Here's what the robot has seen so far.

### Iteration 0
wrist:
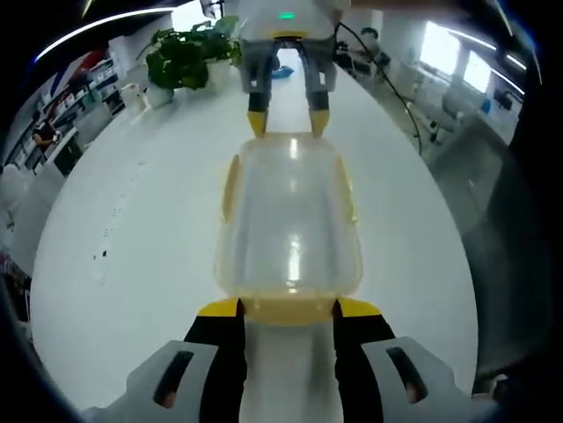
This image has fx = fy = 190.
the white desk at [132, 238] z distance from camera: 20.9 cm
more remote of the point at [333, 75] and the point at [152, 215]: the point at [152, 215]
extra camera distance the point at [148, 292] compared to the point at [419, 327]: 2.3 cm
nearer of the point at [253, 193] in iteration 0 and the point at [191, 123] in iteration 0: the point at [253, 193] in iteration 0

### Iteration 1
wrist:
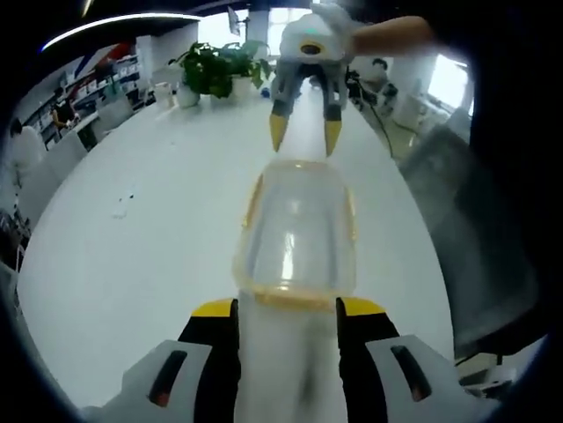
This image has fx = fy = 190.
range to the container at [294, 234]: 26.3 cm

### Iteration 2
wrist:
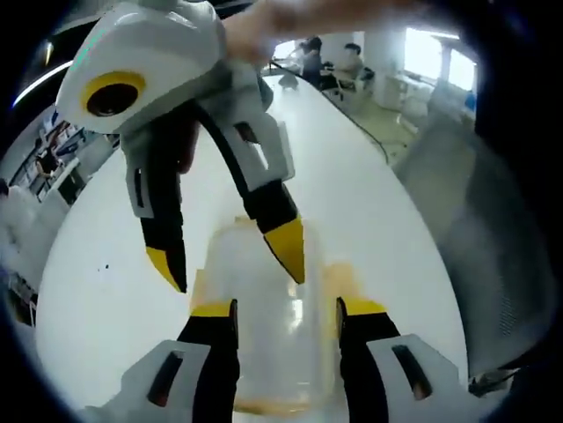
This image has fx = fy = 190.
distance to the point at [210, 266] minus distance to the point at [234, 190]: -9.9 cm

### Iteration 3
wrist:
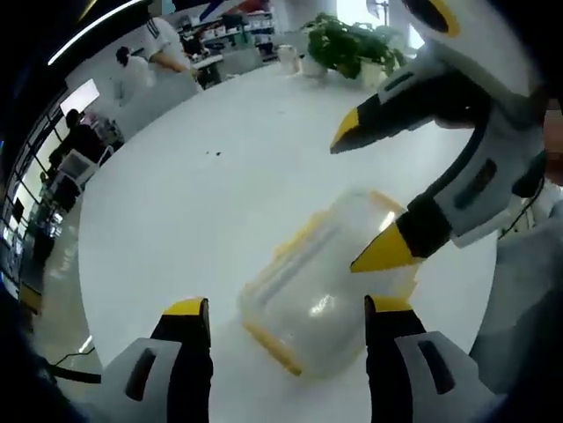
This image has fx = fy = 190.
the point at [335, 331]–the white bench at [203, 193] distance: 29.7 cm
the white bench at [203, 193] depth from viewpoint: 30.9 cm
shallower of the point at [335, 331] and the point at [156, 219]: the point at [335, 331]
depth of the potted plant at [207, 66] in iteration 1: 46.6 cm
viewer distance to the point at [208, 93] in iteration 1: 59.7 cm
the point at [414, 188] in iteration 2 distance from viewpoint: 32.7 cm
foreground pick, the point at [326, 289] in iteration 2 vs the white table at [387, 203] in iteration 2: the point at [326, 289] in iteration 2
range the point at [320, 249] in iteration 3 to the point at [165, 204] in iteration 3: 29.4 cm
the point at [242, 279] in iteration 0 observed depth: 17.2 cm
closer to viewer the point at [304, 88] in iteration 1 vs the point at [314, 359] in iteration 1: the point at [314, 359] in iteration 1
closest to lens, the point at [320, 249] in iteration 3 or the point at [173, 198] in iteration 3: the point at [320, 249] in iteration 3
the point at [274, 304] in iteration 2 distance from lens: 19.8 cm
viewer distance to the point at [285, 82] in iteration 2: 88.1 cm
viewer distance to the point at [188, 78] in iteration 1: 48.9 cm
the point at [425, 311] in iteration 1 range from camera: 18.3 cm
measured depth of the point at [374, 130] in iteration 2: 227.0 cm
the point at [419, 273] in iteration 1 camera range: 22.5 cm
